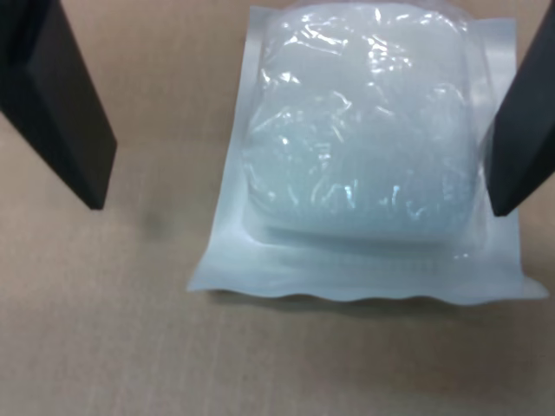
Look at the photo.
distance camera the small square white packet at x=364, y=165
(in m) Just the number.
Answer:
0.109
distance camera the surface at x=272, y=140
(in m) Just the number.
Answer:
0.113
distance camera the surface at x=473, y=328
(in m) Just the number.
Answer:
0.123
